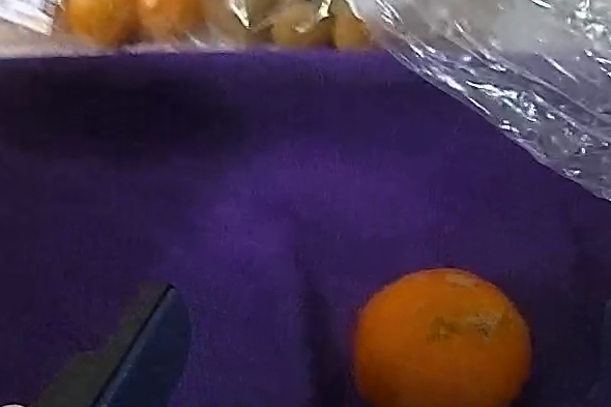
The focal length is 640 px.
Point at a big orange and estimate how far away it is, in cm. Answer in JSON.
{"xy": [444, 351], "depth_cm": 13.3}
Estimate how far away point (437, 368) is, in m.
0.132
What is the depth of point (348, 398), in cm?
15.1
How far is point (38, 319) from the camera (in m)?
0.170
